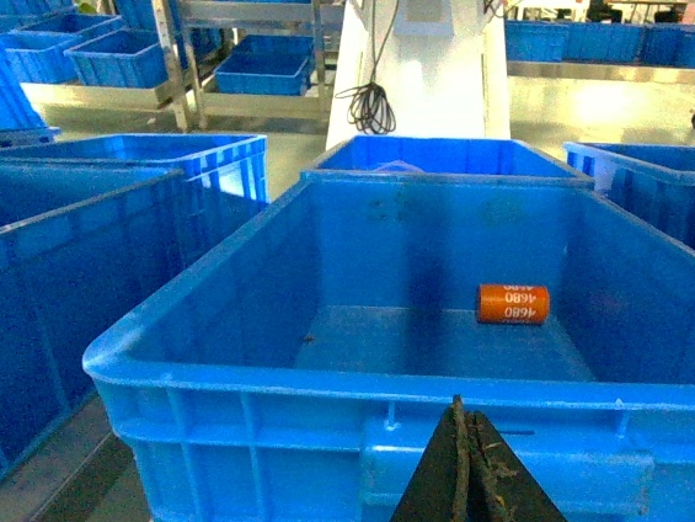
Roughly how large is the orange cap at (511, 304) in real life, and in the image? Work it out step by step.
Physical size ≈ 8.2 cm
Endpoints: (477, 304), (550, 304)
Size in the image = 550 - 477 = 73 px
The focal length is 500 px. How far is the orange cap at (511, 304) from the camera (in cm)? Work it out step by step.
Depth = focal length * physical size / size in the image = 500 * 8.2 / 73 = 56.2 cm
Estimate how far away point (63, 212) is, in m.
0.391
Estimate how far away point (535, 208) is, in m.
0.557
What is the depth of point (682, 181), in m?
0.576
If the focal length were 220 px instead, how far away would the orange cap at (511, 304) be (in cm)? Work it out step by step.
Depth = focal length * physical size / size in the image = 220 * 8.2 / 73 = 24.7 cm
